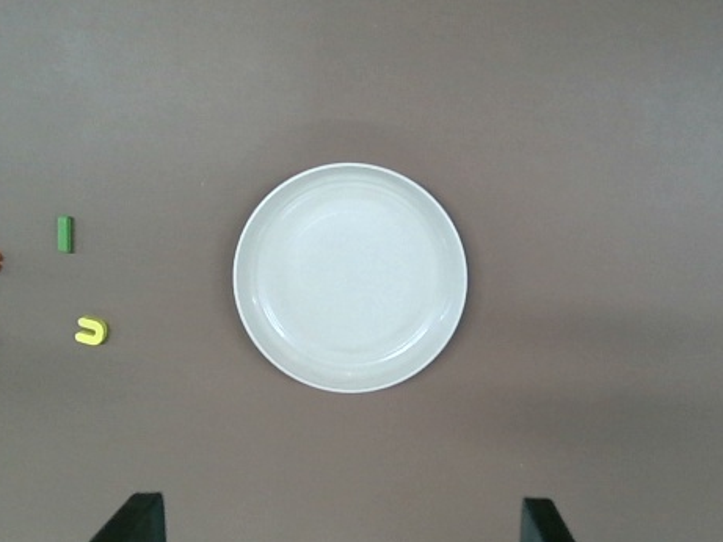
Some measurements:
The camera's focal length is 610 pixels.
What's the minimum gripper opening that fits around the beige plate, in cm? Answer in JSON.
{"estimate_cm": 20.0}
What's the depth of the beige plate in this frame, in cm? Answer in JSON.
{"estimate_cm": 53.5}
